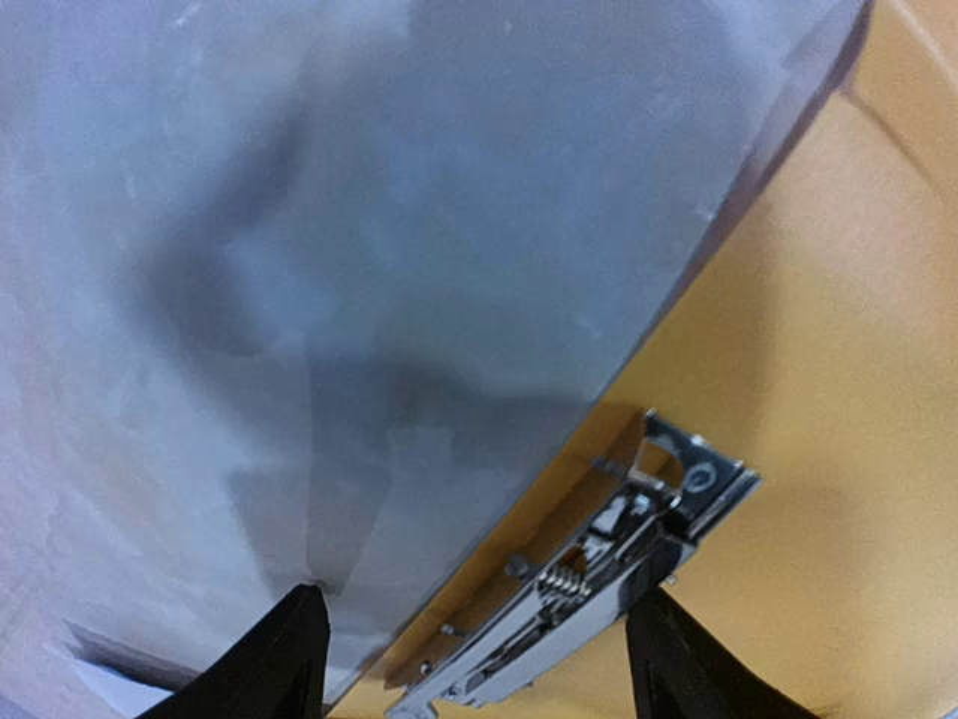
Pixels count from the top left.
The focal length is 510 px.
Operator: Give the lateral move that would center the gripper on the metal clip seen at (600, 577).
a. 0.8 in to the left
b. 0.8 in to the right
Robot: b. 0.8 in to the right
